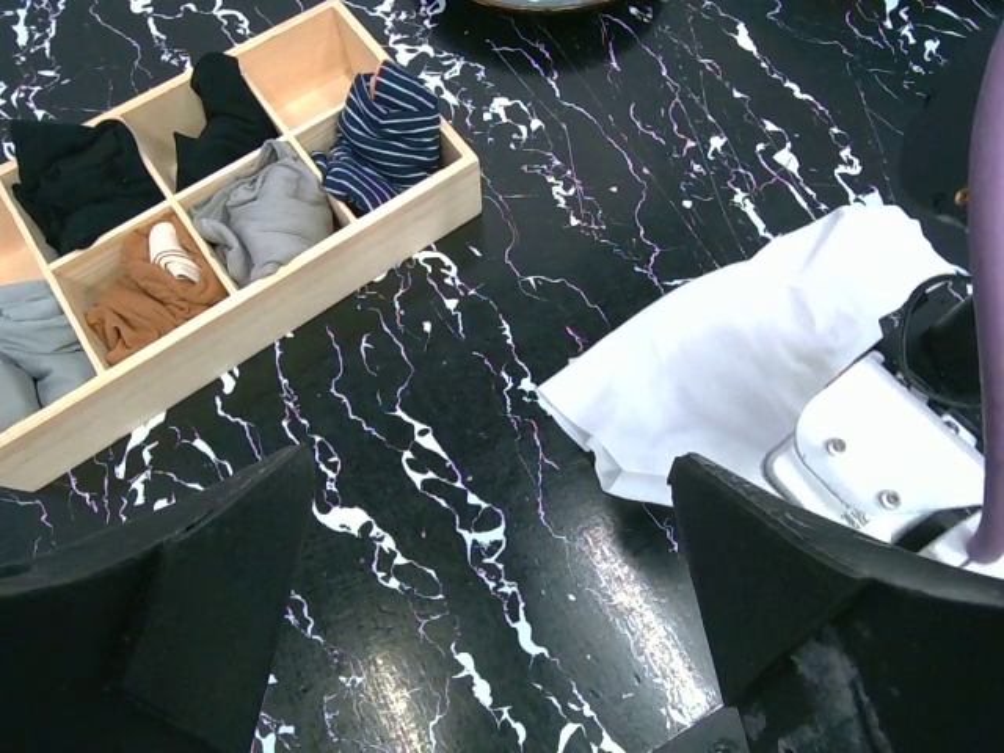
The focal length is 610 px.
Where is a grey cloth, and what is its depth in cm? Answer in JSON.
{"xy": [270, 212], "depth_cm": 33.3}
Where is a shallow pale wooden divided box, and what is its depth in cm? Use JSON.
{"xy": [298, 66], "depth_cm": 40.6}
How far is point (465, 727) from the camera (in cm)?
30.2
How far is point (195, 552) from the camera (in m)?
0.088
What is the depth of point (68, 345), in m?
0.329
